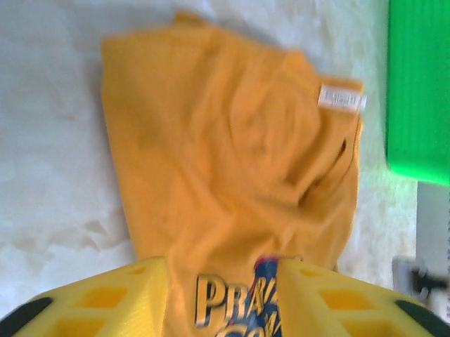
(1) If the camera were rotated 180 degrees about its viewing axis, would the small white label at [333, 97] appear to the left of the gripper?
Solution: Yes
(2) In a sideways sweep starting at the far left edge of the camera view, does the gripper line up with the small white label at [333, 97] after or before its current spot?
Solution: After
